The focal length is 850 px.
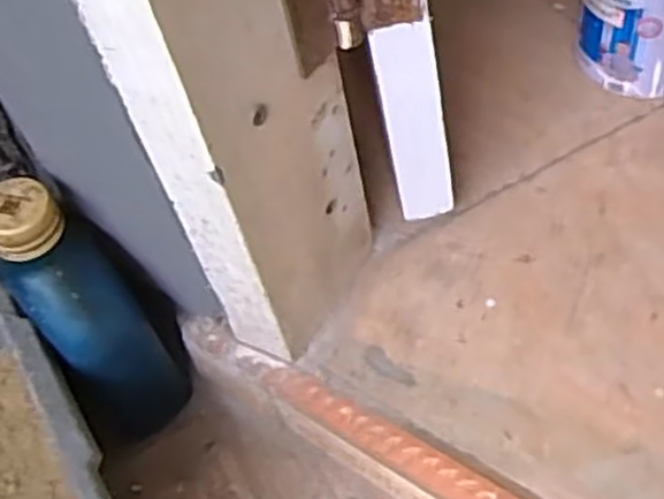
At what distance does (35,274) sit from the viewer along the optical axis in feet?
1.652

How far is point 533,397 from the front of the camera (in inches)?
20.00

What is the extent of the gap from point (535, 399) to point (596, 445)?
4.4 centimetres

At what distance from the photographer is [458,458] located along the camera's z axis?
1.630 feet

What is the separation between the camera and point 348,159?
507mm

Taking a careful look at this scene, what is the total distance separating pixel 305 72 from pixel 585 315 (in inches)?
9.62

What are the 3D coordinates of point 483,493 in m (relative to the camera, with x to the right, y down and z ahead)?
(0.087, 0.139, 0.487)

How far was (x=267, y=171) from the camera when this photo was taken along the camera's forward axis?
43.2 centimetres

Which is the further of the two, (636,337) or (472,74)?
(472,74)

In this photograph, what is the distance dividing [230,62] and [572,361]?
11.12 inches

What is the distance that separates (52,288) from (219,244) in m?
0.111

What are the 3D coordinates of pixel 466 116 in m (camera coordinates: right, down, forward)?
(0.104, -0.103, 0.646)

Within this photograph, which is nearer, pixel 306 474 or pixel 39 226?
pixel 39 226

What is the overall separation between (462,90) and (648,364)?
26.9 centimetres

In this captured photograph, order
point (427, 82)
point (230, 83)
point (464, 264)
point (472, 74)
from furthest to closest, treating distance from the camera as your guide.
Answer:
point (472, 74) → point (464, 264) → point (427, 82) → point (230, 83)

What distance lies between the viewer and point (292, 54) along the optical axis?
1.350ft

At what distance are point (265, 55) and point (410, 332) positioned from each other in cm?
22.3

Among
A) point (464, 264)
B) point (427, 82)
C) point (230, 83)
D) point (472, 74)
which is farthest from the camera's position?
point (472, 74)

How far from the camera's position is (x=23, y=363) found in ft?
1.687

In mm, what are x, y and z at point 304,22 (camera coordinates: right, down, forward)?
(-13, -110, 406)

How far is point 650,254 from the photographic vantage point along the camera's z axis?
552 millimetres

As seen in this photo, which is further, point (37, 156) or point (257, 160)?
point (37, 156)

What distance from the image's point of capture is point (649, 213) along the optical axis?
0.571 meters
